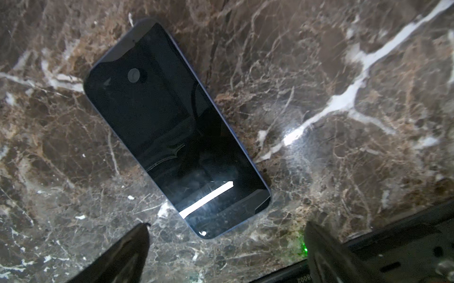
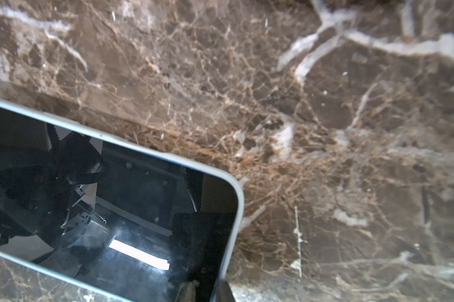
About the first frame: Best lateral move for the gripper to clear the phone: right.
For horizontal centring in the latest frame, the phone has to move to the right.
